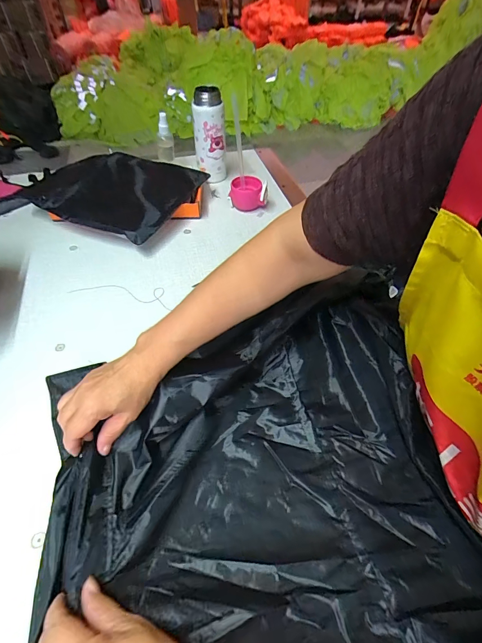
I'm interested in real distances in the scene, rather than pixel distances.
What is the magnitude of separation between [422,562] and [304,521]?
11.4 centimetres

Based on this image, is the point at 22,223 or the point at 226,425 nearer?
the point at 226,425

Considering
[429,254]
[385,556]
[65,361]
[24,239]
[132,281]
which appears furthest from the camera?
[24,239]

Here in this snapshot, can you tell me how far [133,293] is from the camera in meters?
0.549

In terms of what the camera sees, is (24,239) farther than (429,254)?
Yes

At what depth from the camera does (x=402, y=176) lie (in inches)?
9.42

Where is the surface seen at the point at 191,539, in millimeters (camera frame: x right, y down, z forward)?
(-50, 217, 326)

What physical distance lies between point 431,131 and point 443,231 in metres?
0.066

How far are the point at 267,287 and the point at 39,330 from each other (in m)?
0.368

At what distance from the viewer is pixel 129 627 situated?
0.816 feet

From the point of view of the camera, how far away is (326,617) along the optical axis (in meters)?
0.286

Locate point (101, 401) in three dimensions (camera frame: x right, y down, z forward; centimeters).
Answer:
(-14.0, 8.0, 32.8)

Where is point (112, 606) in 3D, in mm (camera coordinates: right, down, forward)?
(-104, 231, 265)

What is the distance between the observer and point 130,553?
0.304m

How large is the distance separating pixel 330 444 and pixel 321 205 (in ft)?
0.874

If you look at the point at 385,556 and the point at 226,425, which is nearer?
the point at 385,556

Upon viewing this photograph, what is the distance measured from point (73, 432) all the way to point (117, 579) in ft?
0.452

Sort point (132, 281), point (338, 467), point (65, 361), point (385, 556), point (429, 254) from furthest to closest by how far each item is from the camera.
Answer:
point (132, 281)
point (65, 361)
point (338, 467)
point (385, 556)
point (429, 254)

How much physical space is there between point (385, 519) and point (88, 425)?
1.043 ft

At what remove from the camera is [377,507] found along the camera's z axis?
34.4 cm

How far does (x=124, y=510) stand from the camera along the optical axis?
1.076 ft

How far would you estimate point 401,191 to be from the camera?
0.245 metres

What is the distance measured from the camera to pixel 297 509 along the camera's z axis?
344 millimetres
